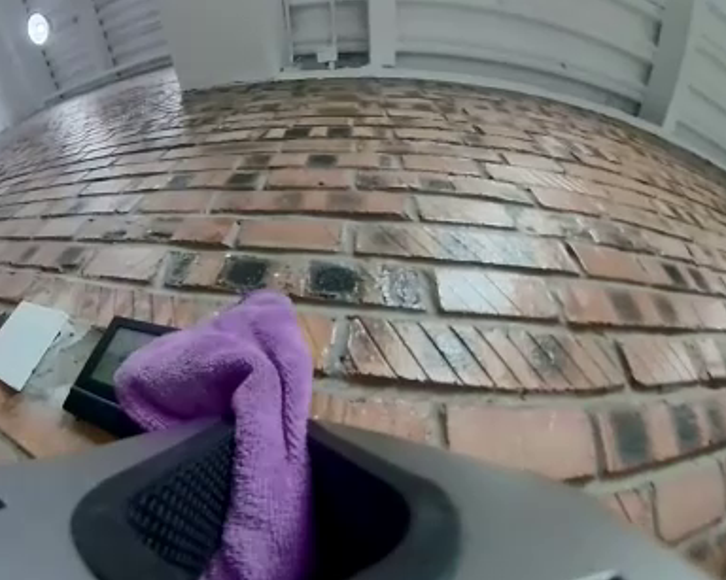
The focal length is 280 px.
Q1. I'd like to know the distance between the cloth located at x=250, y=443 and the surface at x=316, y=327. (in metres)
A1. 0.123

Q2. How far back from the lens is the surface at x=51, y=269? (in metres)
A2. 0.202

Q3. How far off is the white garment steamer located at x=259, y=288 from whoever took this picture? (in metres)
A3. no white garment steamer in this image

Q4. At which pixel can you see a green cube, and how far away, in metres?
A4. can't see any green cube

